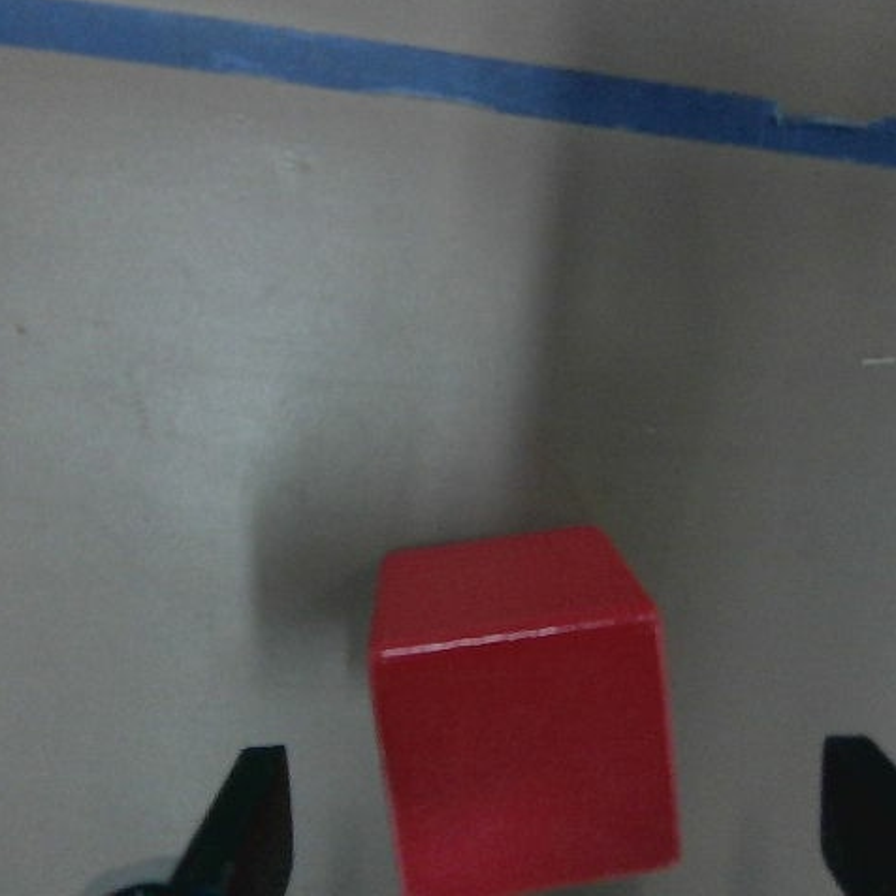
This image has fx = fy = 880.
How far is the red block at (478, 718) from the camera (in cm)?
14.8
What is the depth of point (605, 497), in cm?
19.4
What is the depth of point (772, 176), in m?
0.182
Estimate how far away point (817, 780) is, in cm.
21.5
